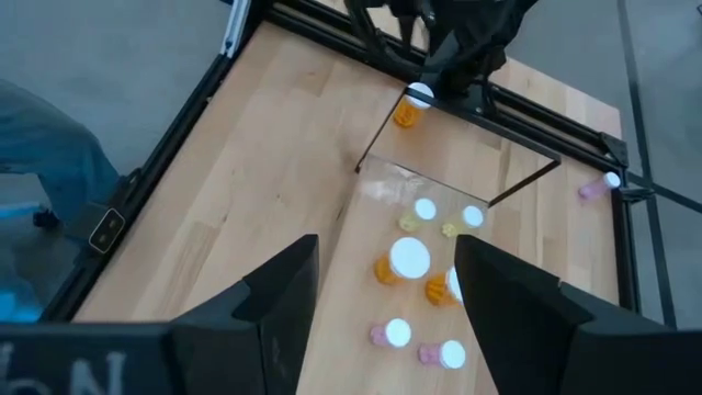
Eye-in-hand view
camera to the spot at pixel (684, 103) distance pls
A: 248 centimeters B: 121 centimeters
A
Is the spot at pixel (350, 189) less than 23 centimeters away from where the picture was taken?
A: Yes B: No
B
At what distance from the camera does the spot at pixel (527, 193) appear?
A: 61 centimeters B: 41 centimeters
A
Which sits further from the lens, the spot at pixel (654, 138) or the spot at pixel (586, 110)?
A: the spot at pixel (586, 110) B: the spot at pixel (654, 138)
B
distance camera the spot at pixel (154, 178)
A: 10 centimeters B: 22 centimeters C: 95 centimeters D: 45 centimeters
D
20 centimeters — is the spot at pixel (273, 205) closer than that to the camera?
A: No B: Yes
A
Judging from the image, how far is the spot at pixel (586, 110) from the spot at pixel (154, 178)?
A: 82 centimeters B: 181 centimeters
A
